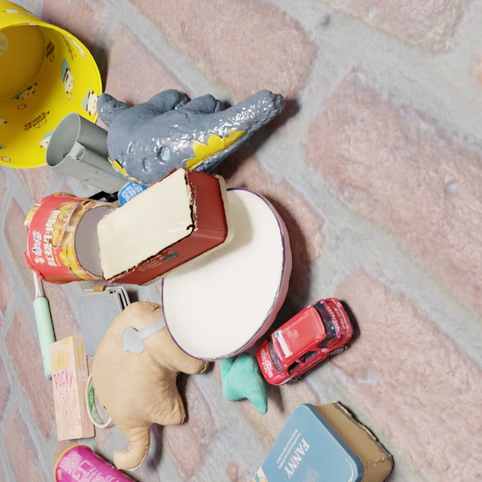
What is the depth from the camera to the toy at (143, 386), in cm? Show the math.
Opposite edges: (208, 363), (113, 460)
Physical size parallel to the image plane ≈ 17.2 cm
Apparent size = sqrt((208 - 113)^2 + (460 - 363)^2) = 136 px
Focal length ≈ 660 px
Distance from the camera = focal length * physical size / apparent size = 660 * 17.2 / 136 = 83.5 cm
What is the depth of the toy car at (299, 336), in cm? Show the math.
Opposite edges: (260, 369), (349, 314)
Physical size parallel to the image plane ≈ 10.3 cm
Apparent size = sqrt((349 - 260)^2 + (369 - 314)^2) = 105 px
Distance from the camera = focal length * physical size / apparent size = 660 * 10.3 / 105 = 64.7 cm
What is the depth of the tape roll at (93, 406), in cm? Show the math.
Opposite edges: (89, 375), (111, 426)
Physical size parallel to the image plane ≈ 8.4 cm
Apparent size = sqrt((111 - 89)^2 + (426 - 375)^2) = 56 px
Distance from the camera = focal length * physical size / apparent size = 660 * 8.4 / 56 = 99.0 cm
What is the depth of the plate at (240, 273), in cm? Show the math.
Opposite edges: (279, 215), (182, 350)
Physical size parallel to the image plane ≈ 18.2 cm
Apparent size = sqrt((279 - 182)^2 + (350 - 215)^2) = 166 px
Distance from the camera = focal length * physical size / apparent size = 660 * 18.2 / 166 = 72.4 cm
